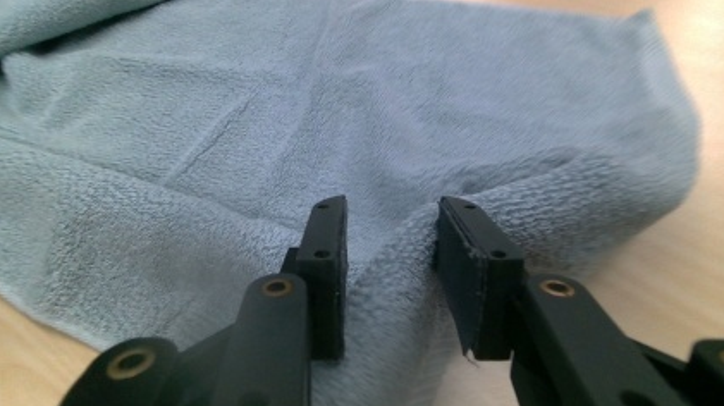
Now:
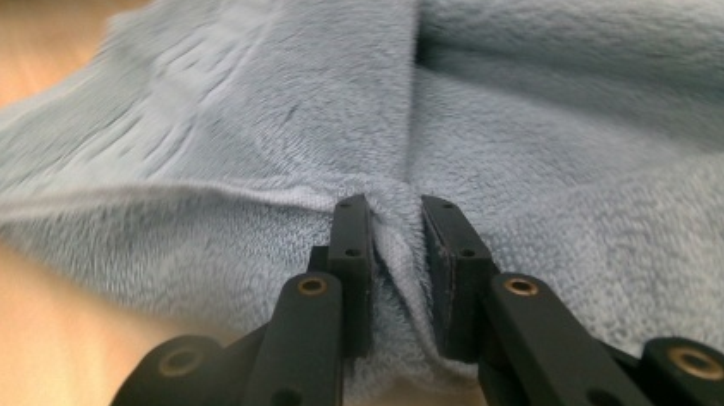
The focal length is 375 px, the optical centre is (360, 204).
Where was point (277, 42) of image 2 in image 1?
[135, 116]
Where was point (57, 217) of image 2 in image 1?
out of view
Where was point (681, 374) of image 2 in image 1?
on the gripper
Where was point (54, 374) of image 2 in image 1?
out of view
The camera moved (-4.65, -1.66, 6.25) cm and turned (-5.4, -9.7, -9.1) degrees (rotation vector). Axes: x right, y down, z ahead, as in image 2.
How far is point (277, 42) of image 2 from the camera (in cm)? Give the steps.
Same point in image 1: (135, 116)
Lens distortion: small
With the camera's turn undone = (135, 116) rotated by (5.4, 9.7, 9.1) degrees = (227, 58)
Disparity in x = 227 - 277 = -50 px
Pixels from centre = 227 - 360 = -133 px
Depth = (focal length * move right - pixels from centre * move ahead) / disparity = (375 * (-4.65) - (-133) * 6.25) / (-50) = (-1743.75 - (-831.25)) / (-50) = -912.5 / (-50) = 18.2 cm
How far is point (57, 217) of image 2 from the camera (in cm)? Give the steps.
Same point in image 1: out of view, so can't triangulate
Depth by eye ~ 12.5 cm
